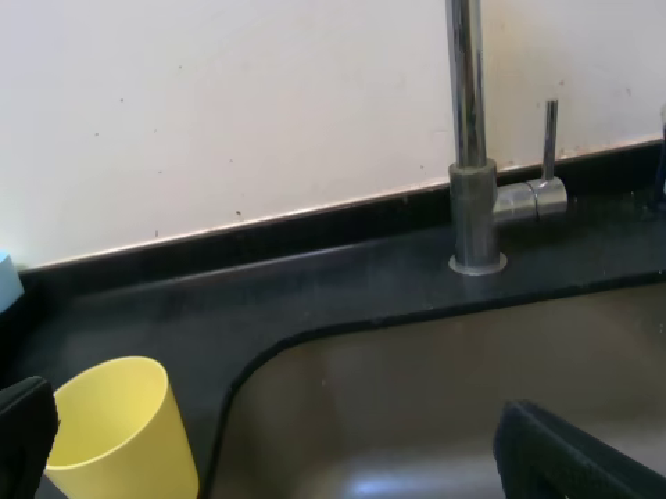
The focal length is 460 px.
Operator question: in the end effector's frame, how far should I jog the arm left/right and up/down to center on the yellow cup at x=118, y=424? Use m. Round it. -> Left 0.10 m / down 0.14 m
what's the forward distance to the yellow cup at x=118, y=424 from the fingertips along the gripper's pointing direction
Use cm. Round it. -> ~12 cm
